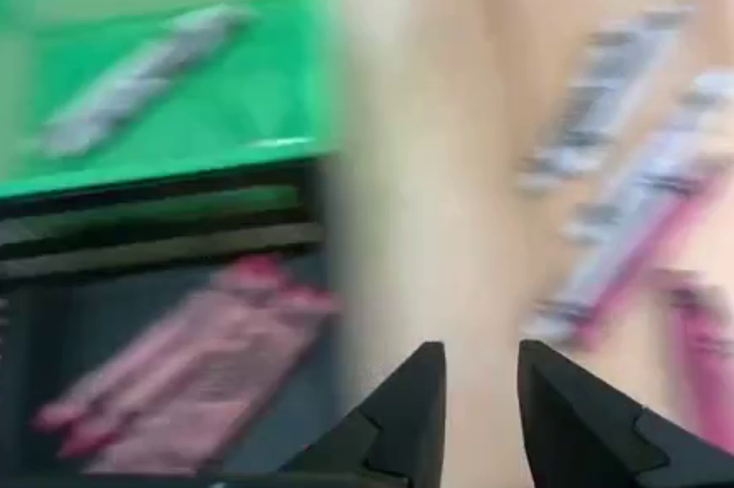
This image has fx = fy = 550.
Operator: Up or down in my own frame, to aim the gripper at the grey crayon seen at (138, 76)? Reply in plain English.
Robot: To aim directly at the grey crayon seen at (138, 76), the end effector must shift, in its own frame, up.
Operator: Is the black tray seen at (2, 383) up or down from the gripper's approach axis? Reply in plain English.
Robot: In the gripper frame, pointing straight at the black tray seen at (2, 383) requires the gripper to move down.
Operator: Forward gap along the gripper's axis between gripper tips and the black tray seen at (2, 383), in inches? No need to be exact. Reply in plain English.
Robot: For the fingertips to be even with the black tray seen at (2, 383), the arm must advance 3 in.
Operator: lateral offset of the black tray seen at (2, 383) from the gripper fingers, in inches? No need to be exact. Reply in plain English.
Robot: The sideways correction needed to align the end effector with the black tray seen at (2, 383) is 6 in left.
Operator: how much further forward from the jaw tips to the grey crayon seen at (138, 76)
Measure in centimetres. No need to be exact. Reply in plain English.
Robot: The approach-axis offset between the TCP and the grey crayon seen at (138, 76) is 13 cm.
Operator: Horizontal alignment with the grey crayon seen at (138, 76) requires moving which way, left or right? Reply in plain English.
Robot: The side of the gripper that the grey crayon seen at (138, 76) is on is the left.
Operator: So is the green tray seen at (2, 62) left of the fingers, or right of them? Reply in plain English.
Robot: Compared with the jaws, the green tray seen at (2, 62) is off to the left.
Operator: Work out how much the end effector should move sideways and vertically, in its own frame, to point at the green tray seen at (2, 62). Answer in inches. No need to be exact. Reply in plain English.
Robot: In the end effector's frame, pointing the fingers straight at the green tray seen at (2, 62) calls for a shift of 7 in left and 2 in up.
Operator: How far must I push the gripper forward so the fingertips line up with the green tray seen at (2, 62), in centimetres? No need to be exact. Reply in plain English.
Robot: In the pointing direction, the distance still to close between the jaws and the green tray seen at (2, 62) is 13 cm.
